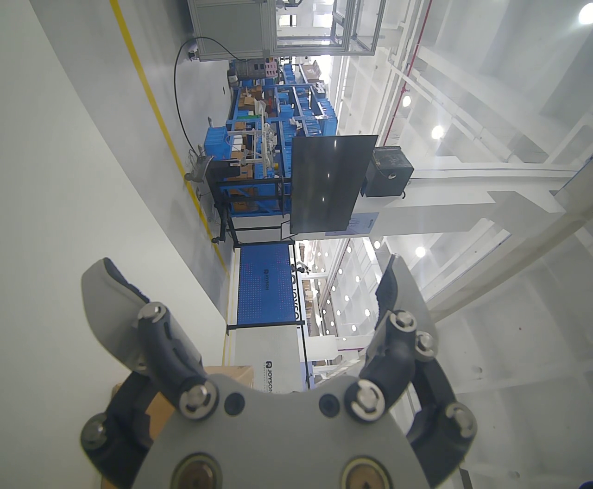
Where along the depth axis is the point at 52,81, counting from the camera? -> 0.7 feet.
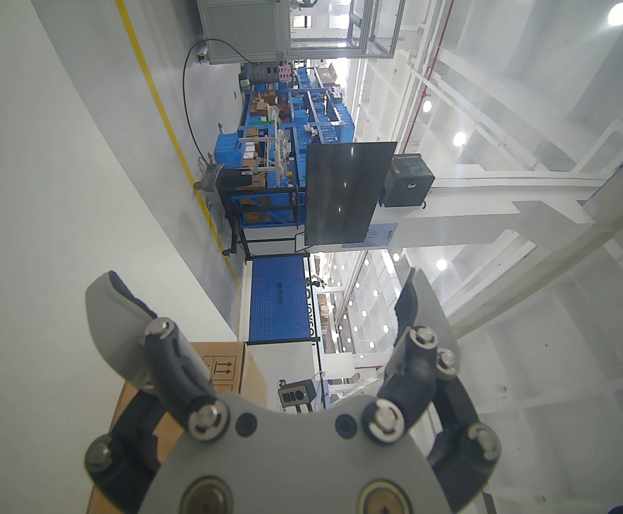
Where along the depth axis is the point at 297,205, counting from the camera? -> 8.8 feet.
